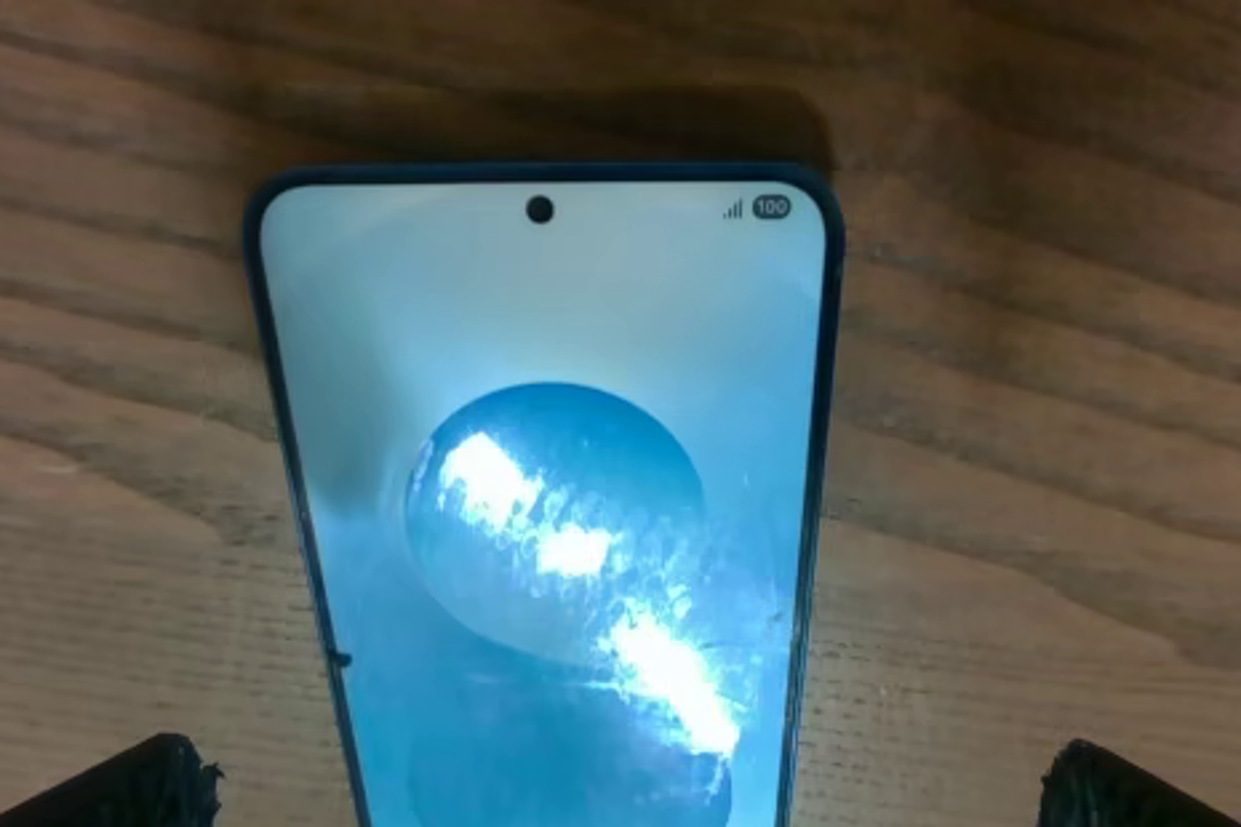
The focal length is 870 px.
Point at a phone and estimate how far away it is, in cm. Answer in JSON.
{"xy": [548, 329], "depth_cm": 11.4}
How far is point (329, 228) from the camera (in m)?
0.108
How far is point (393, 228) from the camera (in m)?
0.108
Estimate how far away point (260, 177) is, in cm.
11.4
